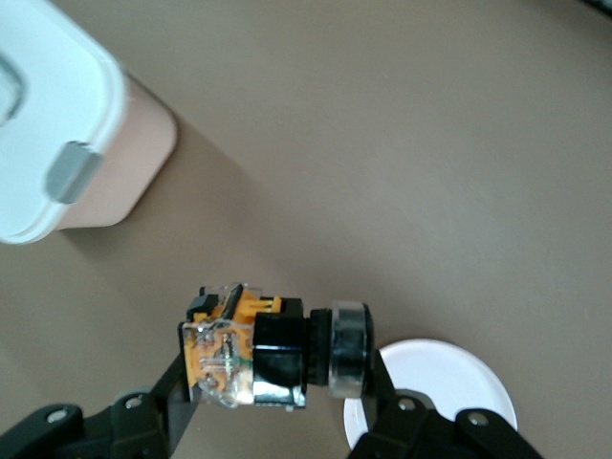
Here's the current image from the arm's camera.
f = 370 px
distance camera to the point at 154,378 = 52 centimeters
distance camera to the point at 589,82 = 40 centimeters
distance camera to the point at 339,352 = 12 centimeters
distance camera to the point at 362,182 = 46 centimeters
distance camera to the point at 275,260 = 48 centimeters
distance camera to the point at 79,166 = 38 centimeters
